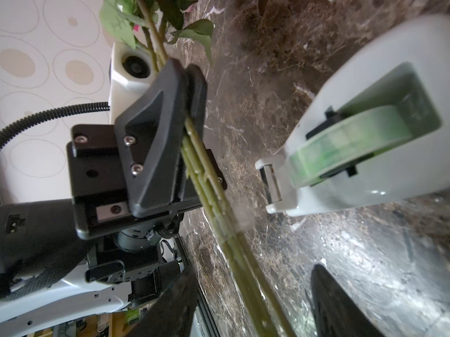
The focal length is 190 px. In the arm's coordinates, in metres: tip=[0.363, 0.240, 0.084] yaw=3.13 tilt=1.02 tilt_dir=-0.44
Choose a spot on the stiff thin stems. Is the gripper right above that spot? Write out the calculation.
Stiff thin stems: pixel (212, 190)
Where the gripper would land: (254, 276)
Error right in the picture ≈ -0.017 m
Error up in the picture ≈ 0.040 m
Picture right, in the arm's axes = (cos(yaw), sin(yaw)) = (cos(3.13), sin(3.13)) = (-1.000, 0.012)
Picture up, in the arm's axes = (-sin(yaw), cos(yaw)) = (-0.012, -1.000)
Move = error right × picture right + error up × picture up = -0.017 × (-1.000, 0.012) + 0.040 × (-0.012, -1.000) = (0.017, -0.040) m
Goal = tip + move = (0.363, 0.240) + (0.017, -0.040) = (0.380, 0.200) m
Length of the move = √(0.017² + (-0.040)²) = 0.043 m
Lined up (within 0.02 m)? 0.043 ≥ 0.02, so no
